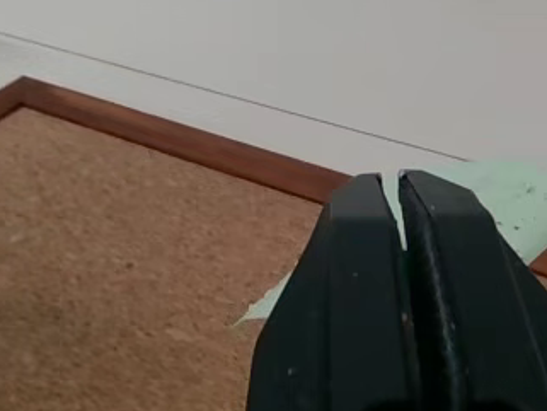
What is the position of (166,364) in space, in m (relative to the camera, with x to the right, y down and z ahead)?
(-0.030, 0.045, 0.201)

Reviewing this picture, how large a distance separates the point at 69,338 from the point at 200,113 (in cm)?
14.1

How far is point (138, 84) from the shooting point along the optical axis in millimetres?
345

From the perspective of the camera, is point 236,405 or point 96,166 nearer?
point 236,405

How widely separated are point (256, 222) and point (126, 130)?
8.5 cm

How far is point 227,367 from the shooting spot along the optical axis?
19.9 cm

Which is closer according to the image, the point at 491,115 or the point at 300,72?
the point at 491,115

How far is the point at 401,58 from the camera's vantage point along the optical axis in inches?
13.78

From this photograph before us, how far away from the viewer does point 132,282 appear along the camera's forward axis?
227mm

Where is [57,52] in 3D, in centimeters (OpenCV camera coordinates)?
(-12.2, -8.7, 38.0)

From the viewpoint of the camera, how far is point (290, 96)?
0.33 meters

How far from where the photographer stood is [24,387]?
0.20 metres

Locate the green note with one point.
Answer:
(510,202)

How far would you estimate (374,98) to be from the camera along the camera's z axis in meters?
0.32

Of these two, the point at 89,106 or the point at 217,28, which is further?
the point at 217,28

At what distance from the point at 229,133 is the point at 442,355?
0.25 m

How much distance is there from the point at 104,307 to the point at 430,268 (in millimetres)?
165

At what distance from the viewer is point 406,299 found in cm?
6.8
